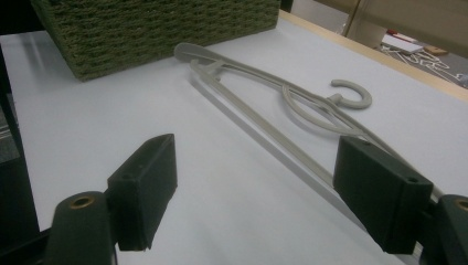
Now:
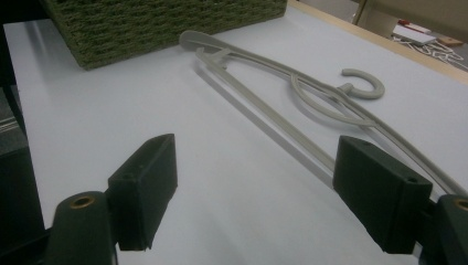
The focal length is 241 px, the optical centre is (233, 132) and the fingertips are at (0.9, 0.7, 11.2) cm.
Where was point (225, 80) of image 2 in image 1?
[219, 91]
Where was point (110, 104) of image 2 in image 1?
[106, 114]
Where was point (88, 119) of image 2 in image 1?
[84, 129]
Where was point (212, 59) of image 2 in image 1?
[206, 70]
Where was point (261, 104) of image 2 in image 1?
[253, 114]
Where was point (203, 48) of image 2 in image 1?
[197, 59]
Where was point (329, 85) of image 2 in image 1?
[319, 96]
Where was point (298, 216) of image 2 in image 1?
[290, 224]
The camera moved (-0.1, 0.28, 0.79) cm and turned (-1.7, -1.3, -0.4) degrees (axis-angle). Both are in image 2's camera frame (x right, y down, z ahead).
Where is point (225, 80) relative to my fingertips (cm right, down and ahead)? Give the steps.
Same point in image 1: (219, 91)
Lens distortion: small
Corrected for the turn = (219, 91) rotated by (1.7, 1.3, 0.4) degrees = (225, 84)
Shift in y = 84 - 80 = 4 px, too small to triangulate
Depth: about 28.6 cm
Right of the camera = (x - centre x) * depth / focal length = (225 - 233) * 28.6 / 241 = -0.9 cm
Down from the camera = (y - centre y) * depth / focal length = (80 - 132) * 28.6 / 241 = -6.2 cm
From the fingertips = (right, down, depth) - fingertips = (-0.9, -6.2, 28.6) - (0.9, 0.7, 11.2) = (-1.8, -6.9, 17.4) cm
Is that point where the fingertips would close? no
